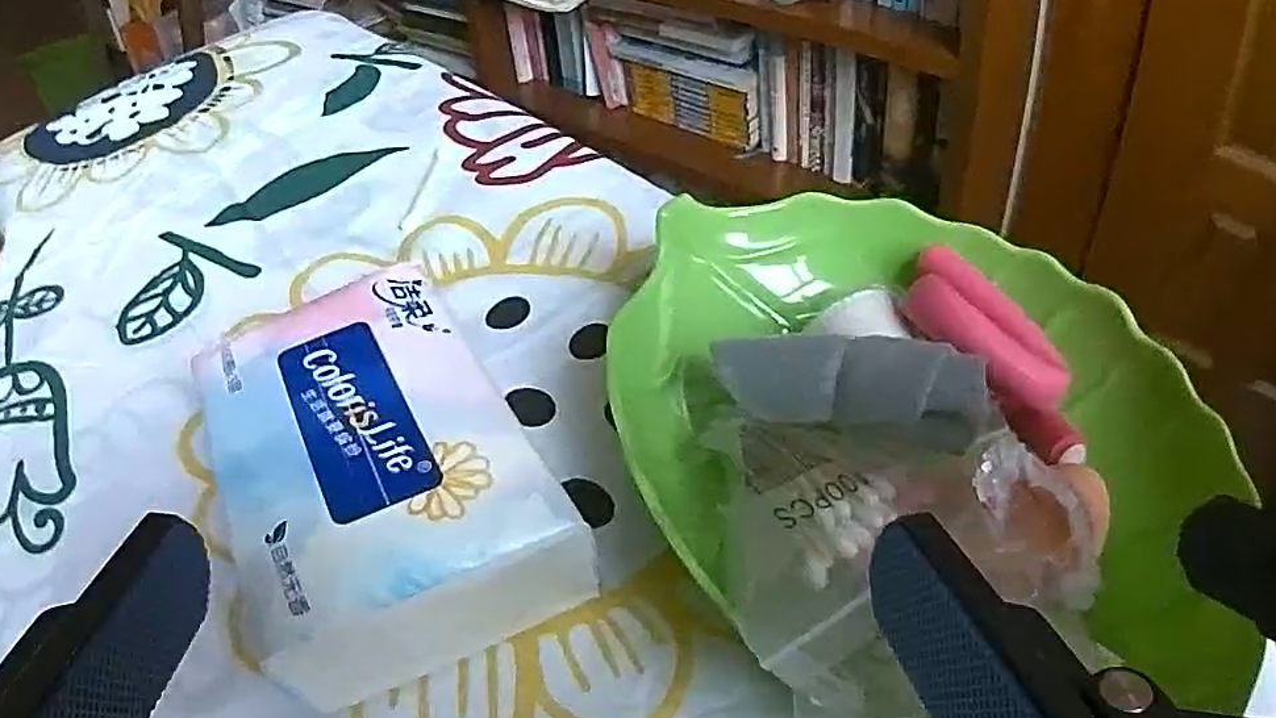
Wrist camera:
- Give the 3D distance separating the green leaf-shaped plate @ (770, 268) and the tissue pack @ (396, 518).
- 0.161 m
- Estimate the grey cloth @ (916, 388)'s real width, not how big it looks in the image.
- 0.025 m
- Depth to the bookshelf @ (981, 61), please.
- 0.685 m
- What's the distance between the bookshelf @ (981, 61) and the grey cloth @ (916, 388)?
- 0.631 m
